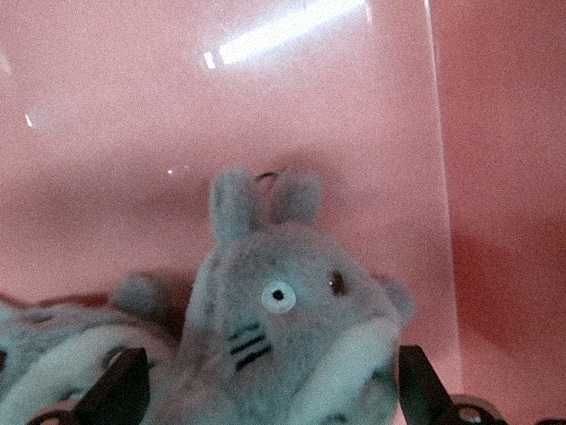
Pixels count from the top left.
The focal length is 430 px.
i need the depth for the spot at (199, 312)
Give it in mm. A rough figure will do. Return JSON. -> {"result_mm": 144}
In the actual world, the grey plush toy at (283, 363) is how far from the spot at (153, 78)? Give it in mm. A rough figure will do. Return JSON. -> {"result_mm": 116}
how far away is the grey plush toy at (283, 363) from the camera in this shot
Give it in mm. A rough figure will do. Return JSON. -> {"result_mm": 128}
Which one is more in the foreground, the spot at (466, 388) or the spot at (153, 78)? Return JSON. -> {"result": "spot at (153, 78)"}
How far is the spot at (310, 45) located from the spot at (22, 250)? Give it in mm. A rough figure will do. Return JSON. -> {"result_mm": 146}
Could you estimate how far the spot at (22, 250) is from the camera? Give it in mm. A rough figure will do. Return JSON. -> {"result_mm": 184}
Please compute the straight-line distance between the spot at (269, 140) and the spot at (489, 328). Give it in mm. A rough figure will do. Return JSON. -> {"result_mm": 114}
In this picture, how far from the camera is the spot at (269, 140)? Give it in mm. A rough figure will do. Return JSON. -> {"result_mm": 173}
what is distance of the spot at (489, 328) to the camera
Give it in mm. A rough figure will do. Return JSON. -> {"result_mm": 164}
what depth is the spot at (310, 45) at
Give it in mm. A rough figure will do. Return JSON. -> {"result_mm": 164}
